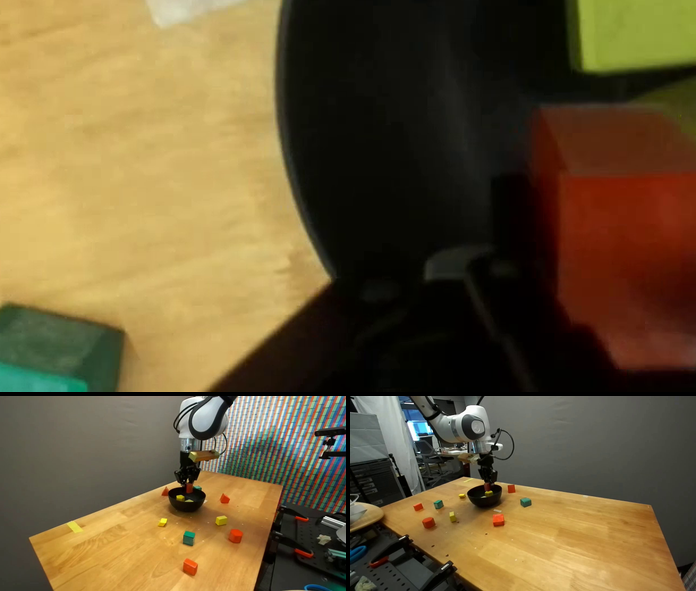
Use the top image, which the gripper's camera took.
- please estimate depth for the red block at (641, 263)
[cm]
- Approx. 13.2 cm
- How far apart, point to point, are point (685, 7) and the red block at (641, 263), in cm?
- Approx. 7.7 cm
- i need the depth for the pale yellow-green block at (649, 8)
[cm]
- Approx. 18.0 cm
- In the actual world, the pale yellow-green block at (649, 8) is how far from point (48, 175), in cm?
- Approx. 17.6 cm
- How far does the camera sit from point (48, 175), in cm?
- Approx. 25.7 cm
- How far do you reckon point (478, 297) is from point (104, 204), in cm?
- Approx. 16.6 cm
